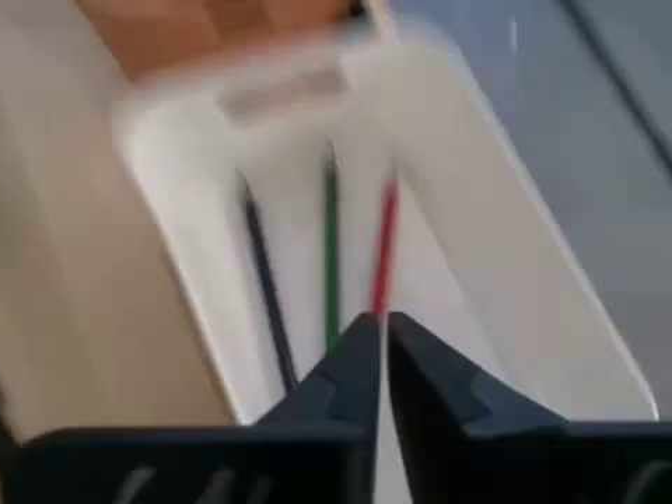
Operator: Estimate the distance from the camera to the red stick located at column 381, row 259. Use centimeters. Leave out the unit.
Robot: 23.9
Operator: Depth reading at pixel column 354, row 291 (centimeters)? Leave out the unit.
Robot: 23.3
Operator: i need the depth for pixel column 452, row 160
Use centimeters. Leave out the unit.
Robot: 21.4
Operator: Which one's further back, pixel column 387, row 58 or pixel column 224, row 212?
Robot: pixel column 224, row 212
